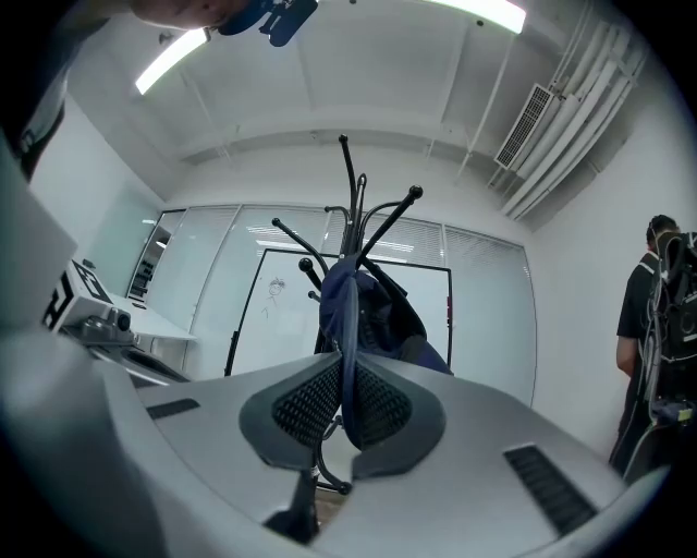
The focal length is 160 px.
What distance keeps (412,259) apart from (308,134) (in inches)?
83.96

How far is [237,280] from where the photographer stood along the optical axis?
131.9cm

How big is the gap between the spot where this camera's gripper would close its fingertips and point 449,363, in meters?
0.879

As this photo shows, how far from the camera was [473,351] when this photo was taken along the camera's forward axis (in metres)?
1.055

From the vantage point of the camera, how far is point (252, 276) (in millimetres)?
1328

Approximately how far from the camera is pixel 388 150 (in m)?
1.868

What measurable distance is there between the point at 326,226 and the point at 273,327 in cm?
99.7

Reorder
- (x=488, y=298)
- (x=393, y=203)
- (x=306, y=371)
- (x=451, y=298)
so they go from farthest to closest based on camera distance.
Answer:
(x=488, y=298), (x=451, y=298), (x=393, y=203), (x=306, y=371)

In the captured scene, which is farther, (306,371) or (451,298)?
(451,298)

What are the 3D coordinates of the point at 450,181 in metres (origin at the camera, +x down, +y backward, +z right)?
(-1.119, -1.653, 1.221)

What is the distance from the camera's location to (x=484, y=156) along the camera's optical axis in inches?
58.08

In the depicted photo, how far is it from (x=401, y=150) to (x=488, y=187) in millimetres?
1259

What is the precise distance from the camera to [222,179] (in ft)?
6.188

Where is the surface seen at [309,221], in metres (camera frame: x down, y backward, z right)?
(-0.503, -1.518, -0.375)

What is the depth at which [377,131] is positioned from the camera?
165.2 centimetres

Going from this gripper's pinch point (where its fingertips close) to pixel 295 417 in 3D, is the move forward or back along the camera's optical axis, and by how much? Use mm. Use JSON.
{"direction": "back", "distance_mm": 46}

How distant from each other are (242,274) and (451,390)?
1636 mm

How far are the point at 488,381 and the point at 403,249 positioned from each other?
1347mm

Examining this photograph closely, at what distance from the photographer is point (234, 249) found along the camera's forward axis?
1.446m

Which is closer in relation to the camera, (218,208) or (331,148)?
(218,208)

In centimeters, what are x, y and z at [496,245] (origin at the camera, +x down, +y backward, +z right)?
(-29.6, -136.8, 152.8)

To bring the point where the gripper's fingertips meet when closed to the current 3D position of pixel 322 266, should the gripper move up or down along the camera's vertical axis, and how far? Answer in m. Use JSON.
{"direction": "up", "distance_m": 0.070}

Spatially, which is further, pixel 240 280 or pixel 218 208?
pixel 218 208

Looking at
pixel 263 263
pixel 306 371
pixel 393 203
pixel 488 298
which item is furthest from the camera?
pixel 488 298

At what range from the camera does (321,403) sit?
80mm

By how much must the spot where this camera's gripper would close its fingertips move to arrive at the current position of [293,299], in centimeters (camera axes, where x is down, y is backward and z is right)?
(9.0, -80.5, -31.1)

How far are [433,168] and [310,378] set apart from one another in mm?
2417
